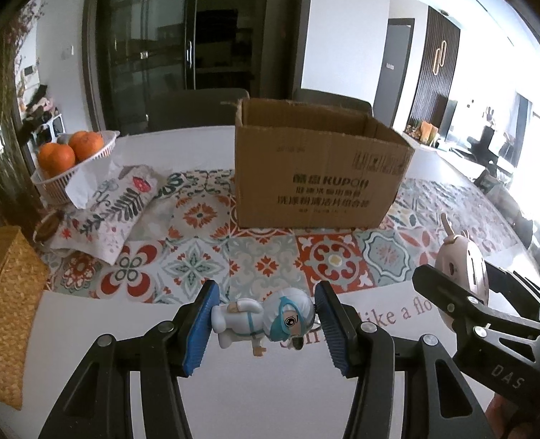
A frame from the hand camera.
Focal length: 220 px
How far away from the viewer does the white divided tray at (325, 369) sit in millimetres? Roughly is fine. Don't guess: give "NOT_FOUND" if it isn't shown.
NOT_FOUND
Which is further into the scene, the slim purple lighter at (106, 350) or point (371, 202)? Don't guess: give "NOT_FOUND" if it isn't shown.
NOT_FOUND
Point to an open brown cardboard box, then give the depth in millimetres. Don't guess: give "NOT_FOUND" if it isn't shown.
(319, 169), 251mm
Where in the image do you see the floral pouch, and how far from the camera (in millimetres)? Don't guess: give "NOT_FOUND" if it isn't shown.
(108, 212), 240mm
